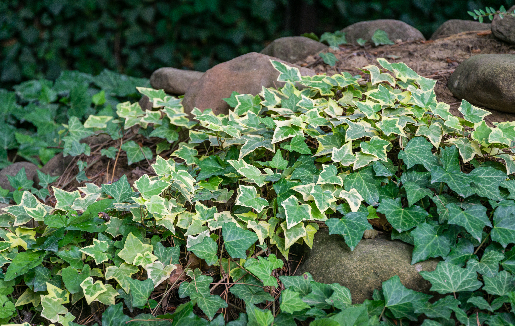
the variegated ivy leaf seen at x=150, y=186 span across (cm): 5.1
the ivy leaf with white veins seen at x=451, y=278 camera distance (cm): 65.1
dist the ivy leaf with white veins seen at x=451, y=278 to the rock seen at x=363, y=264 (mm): 119
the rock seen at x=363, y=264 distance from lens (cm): 70.3
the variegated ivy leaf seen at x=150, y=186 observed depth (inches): 29.8
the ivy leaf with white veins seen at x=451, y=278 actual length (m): 0.085
